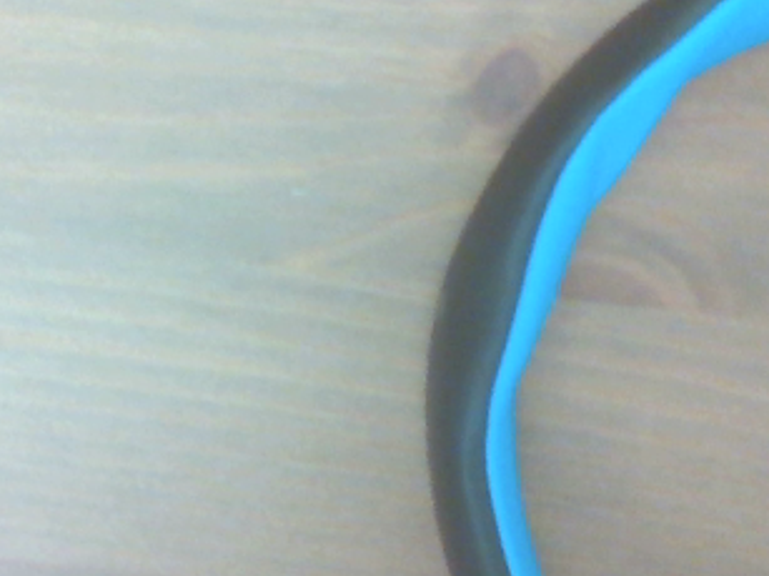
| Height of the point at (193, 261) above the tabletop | 0.00 m. |
